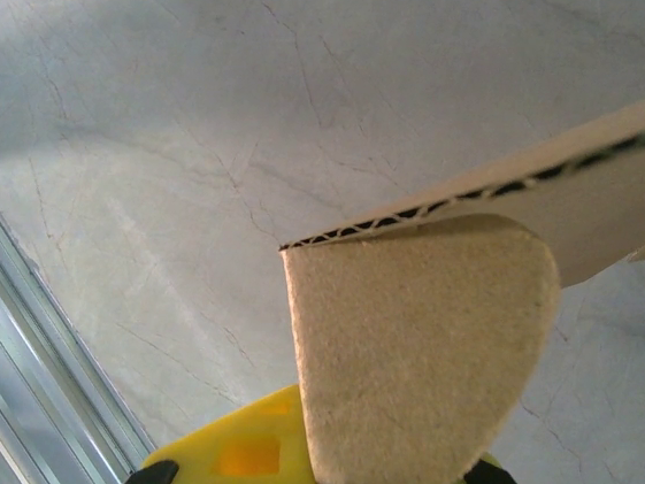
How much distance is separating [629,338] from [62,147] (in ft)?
1.284

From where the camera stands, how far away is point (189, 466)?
6.2cm

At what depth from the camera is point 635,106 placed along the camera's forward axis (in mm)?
280

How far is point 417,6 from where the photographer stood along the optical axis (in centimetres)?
27.9

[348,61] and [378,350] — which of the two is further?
[348,61]

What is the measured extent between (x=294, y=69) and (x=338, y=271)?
9.90 inches

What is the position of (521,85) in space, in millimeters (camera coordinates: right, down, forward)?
(123, -97, 281)

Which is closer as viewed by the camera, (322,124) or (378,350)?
(378,350)

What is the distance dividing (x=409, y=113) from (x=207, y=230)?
150mm

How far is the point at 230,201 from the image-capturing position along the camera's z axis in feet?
0.966

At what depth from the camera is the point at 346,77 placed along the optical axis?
0.284 metres

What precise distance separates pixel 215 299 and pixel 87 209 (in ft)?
0.344

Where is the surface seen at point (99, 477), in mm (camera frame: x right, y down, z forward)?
(-158, 167, 312)

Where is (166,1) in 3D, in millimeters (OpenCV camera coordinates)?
(-100, -153, 283)

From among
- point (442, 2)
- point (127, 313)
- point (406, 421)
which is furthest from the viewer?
point (127, 313)

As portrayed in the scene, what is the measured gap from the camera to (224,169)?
0.292 m

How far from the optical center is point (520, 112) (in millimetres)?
283

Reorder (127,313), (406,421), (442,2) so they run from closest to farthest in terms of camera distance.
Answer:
(406,421) → (442,2) → (127,313)

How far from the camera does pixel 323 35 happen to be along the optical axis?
0.926ft

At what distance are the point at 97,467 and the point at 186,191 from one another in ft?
0.673

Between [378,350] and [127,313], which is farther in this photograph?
[127,313]

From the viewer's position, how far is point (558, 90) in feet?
0.922
